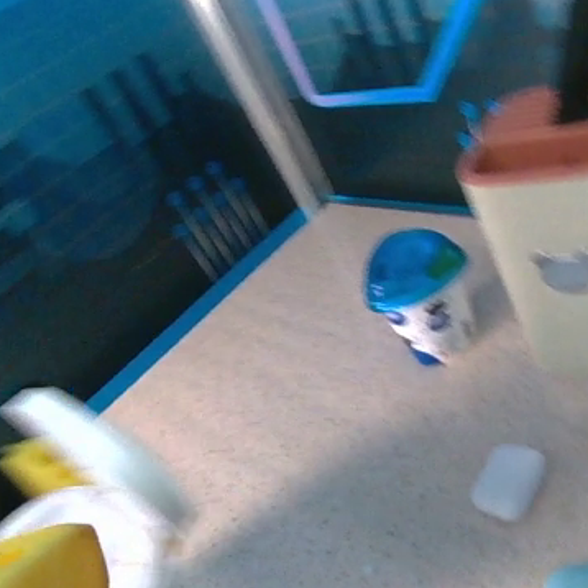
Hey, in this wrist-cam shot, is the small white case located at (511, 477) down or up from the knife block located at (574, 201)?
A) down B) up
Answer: A)
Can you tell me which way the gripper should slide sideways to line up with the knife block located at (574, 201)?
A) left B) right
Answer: B)
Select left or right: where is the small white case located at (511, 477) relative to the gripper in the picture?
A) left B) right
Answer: B)
